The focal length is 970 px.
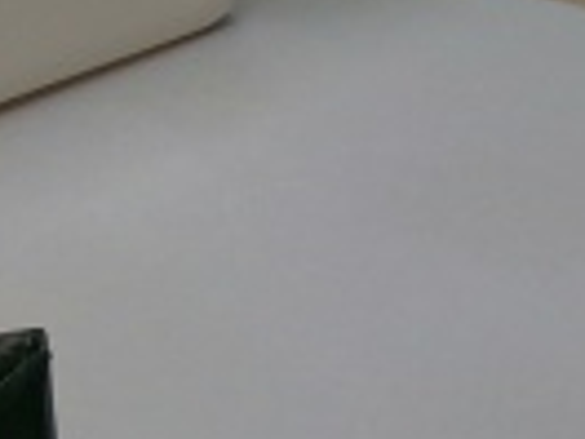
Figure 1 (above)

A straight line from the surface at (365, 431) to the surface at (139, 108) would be 23.2 cm long.
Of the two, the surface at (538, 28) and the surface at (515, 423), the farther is the surface at (538, 28).
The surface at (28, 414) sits 8.4 cm from the camera.
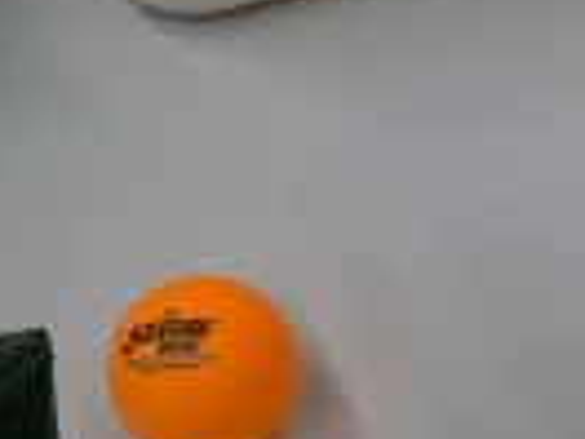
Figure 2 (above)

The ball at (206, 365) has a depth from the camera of 19.2 cm.
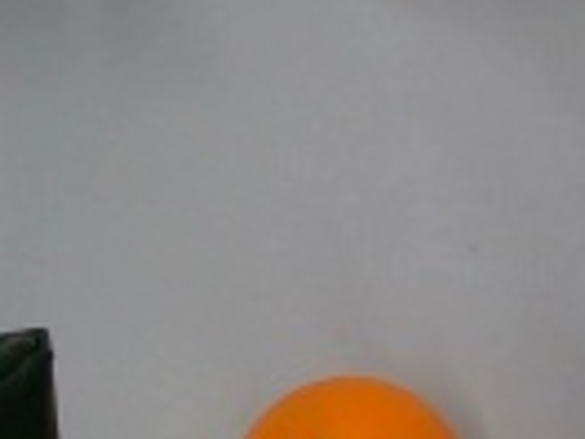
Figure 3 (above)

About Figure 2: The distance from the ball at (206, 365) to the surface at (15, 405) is 11.1 cm.
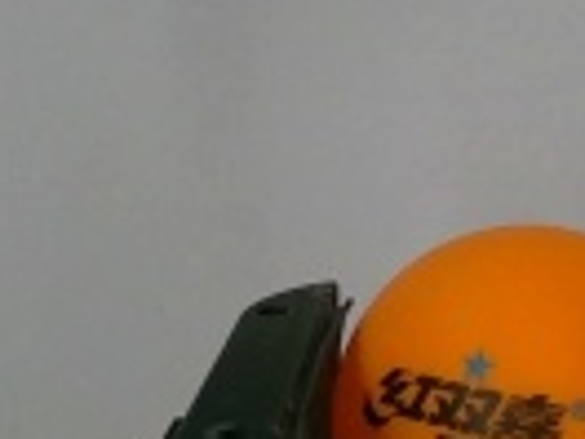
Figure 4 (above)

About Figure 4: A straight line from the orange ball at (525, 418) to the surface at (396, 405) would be 1.0 cm long.
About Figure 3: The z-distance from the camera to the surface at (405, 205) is 21.2 cm.
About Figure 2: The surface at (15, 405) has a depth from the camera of 8.1 cm.
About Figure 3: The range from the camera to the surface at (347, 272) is 20.5 cm.
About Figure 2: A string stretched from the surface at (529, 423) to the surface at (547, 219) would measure 6.5 cm.
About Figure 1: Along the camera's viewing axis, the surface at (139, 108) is 42.7 cm out.
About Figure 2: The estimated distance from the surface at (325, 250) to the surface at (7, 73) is 12.6 cm.
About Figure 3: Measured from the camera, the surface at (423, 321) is 19.6 cm away.
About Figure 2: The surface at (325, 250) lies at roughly 25.6 cm from the camera.
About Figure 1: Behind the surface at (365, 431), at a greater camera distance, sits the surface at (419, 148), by 12.7 cm.
